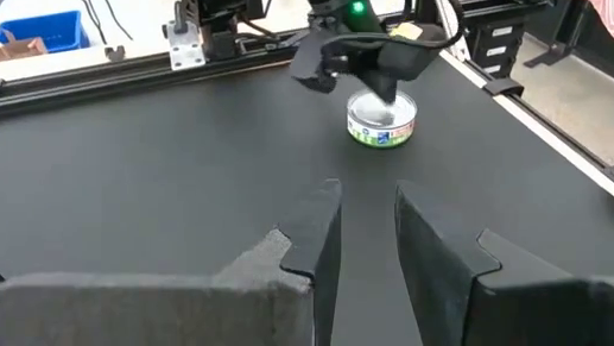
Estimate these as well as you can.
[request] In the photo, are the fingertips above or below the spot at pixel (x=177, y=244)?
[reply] The fingertips appear above the spot at pixel (x=177, y=244) in the photo.
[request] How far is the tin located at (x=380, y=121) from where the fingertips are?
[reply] The tin located at (x=380, y=121) is 14.2 in away.
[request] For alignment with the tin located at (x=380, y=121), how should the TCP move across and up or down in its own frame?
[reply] Shift 1.8 in right and 3.4 in down.
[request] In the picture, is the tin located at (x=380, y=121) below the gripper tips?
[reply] No.
